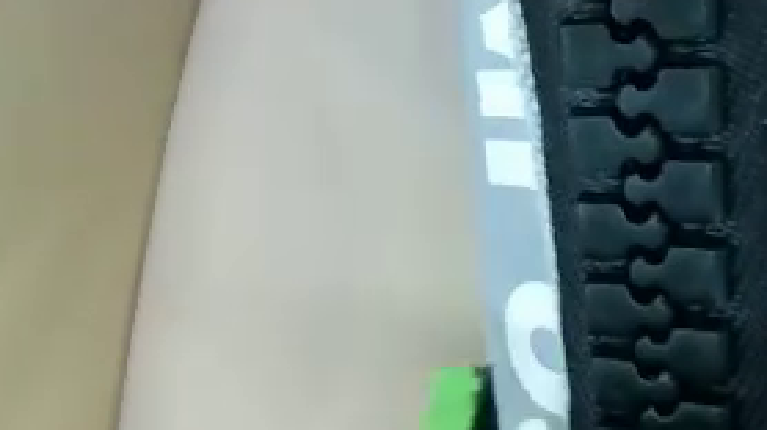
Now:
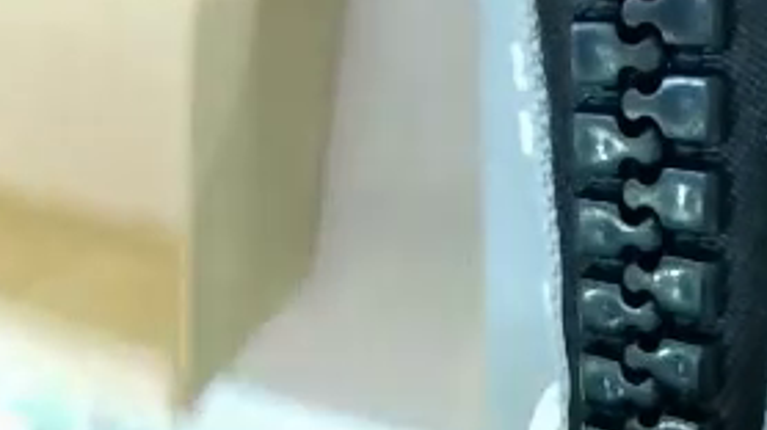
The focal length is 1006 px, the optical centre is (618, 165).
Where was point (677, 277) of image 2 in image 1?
moved
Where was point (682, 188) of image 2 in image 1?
moved
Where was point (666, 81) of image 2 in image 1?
moved
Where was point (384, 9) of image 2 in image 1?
[160, 408]
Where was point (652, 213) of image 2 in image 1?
moved
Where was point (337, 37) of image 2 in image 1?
[110, 426]
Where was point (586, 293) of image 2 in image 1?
on the gripper
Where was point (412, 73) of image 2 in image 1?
out of view
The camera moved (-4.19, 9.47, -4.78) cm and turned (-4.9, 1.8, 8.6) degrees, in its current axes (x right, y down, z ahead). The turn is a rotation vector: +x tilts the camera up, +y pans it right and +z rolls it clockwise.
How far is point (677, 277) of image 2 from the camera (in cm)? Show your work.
Same point in image 1: it moved, so can't triangulate
Depth ≈ 8.2 cm
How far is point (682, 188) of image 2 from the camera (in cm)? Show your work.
Same point in image 1: it moved, so can't triangulate
Depth ≈ 7.9 cm
